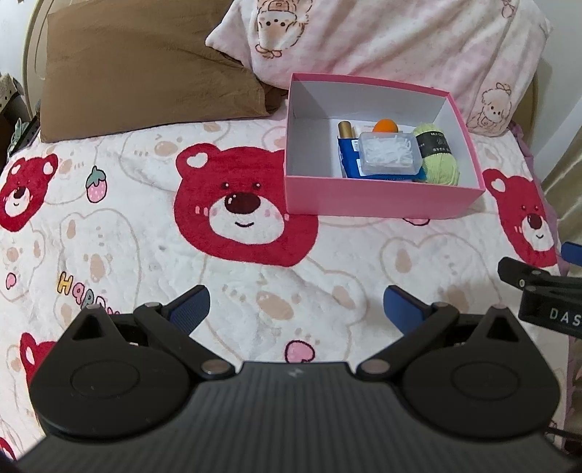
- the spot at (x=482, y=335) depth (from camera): 2.6 inches
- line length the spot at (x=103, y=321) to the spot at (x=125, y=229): 16.5 inches
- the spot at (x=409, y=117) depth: 19.0 inches
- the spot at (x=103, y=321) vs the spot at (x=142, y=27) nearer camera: The spot at (x=103, y=321)
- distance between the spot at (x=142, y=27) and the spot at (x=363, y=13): 16.9 inches
